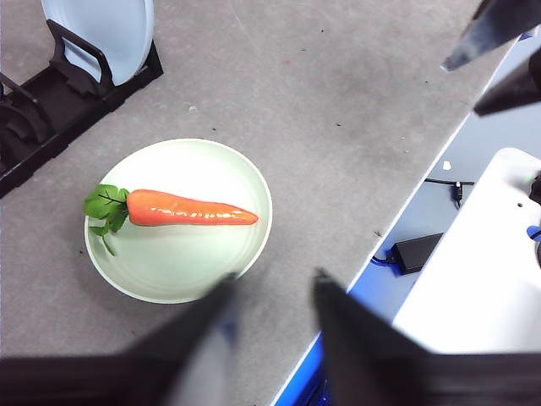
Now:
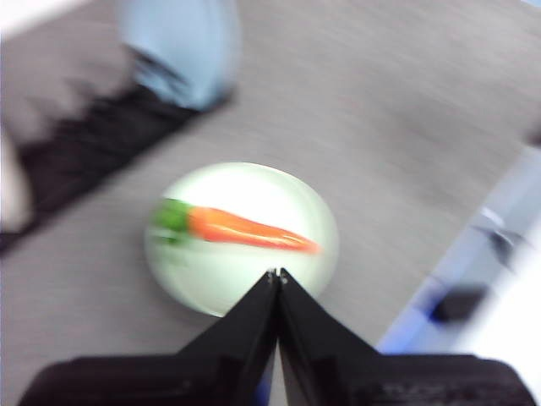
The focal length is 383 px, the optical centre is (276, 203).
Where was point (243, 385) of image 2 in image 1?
on the gripper
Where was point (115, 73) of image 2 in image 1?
[32, 52]
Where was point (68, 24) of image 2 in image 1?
out of view
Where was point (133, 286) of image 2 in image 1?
[74, 281]
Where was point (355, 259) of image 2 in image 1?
[304, 226]
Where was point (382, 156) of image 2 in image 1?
[325, 118]
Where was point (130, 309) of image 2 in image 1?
[73, 305]
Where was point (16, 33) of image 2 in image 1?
out of view
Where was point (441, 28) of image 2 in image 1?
out of view
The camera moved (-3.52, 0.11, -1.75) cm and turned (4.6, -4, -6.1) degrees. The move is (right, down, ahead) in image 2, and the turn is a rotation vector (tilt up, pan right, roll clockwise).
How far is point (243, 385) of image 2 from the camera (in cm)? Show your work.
In image 1: it moves with the camera, so can't triangulate
Depth ≈ 7.5 cm
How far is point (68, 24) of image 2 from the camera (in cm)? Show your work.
In image 1: out of view, so can't triangulate
Depth ≈ 71.0 cm
